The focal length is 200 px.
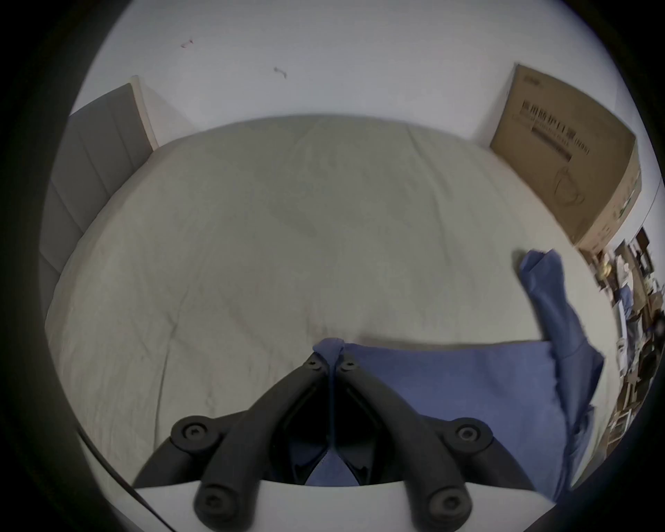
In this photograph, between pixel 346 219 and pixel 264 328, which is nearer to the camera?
pixel 264 328

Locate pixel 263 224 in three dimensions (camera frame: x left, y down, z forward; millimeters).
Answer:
(91, -55, 244)

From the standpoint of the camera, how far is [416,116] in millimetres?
573

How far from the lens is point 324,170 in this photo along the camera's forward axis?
1.079ft

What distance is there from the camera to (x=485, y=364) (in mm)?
143

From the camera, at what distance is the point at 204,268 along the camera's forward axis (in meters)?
0.202

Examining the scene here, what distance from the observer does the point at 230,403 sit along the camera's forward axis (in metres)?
0.127

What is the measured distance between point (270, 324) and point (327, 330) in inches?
2.11

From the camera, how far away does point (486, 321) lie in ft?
0.583

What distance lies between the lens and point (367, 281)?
20.3cm

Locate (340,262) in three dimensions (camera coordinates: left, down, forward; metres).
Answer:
(-0.008, -0.005, 0.215)

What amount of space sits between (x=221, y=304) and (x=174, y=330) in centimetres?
6.5

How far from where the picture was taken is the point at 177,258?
0.208 m

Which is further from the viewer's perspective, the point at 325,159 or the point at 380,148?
the point at 380,148

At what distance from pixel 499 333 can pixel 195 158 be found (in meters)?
0.739

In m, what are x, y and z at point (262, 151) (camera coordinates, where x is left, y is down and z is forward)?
(0.166, -0.271, 0.391)

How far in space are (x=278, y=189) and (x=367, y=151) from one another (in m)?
0.236

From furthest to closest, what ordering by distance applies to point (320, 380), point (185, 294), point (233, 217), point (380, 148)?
1. point (380, 148)
2. point (233, 217)
3. point (185, 294)
4. point (320, 380)

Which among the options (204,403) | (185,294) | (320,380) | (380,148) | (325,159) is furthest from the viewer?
(380,148)

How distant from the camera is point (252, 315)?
0.176 meters

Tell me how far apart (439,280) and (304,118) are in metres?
0.700

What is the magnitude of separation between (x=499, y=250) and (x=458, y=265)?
0.111 metres

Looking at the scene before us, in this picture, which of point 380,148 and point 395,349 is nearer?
point 395,349
